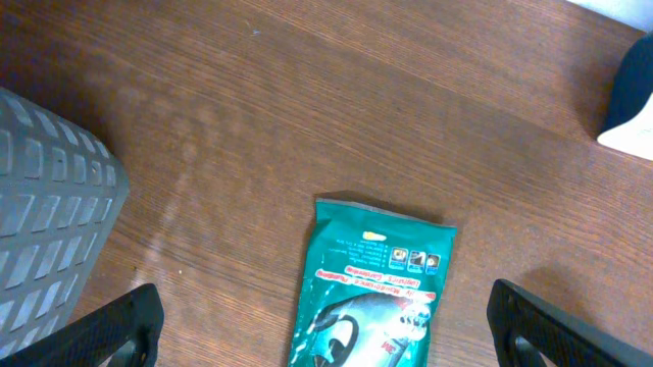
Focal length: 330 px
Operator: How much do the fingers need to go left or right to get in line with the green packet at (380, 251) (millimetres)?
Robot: right by 50
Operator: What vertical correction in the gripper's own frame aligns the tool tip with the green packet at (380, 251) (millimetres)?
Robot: down by 123
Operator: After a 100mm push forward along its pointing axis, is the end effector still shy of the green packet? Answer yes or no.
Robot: Yes.
